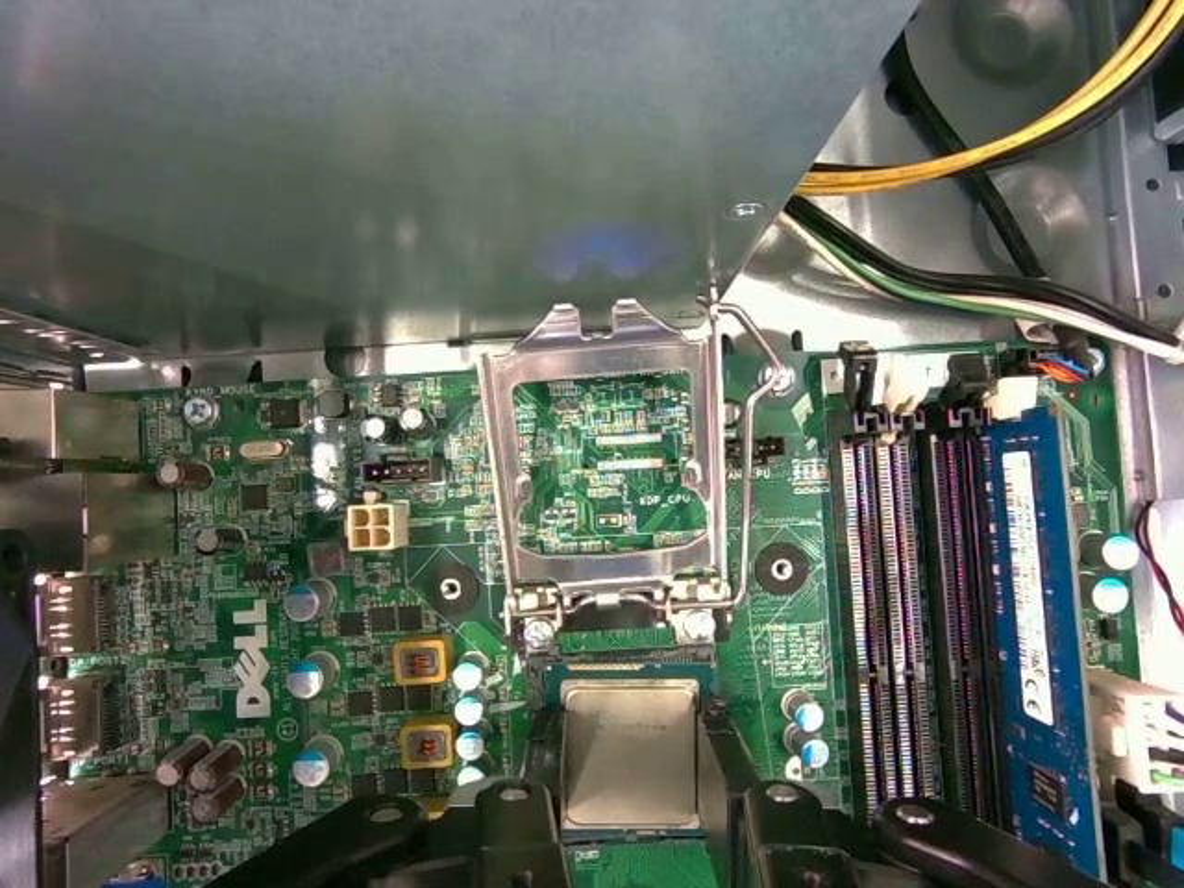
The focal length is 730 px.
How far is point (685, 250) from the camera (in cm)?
12.0
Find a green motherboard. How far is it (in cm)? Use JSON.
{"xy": [239, 557], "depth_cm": 16.8}
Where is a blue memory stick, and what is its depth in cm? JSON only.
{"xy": [1031, 592], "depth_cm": 14.6}
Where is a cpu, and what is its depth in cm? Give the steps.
Position in the image: (631, 752)
Opposite edges: (630, 679), (630, 831)
Apparent span = 831 - 679 = 152 px
Physical span ~ 3.3 cm
Depth = focal length * physical span / apparent span = 730 * 3.3 / 152 = 15.8 cm
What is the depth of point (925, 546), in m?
0.166
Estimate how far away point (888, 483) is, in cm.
16.5
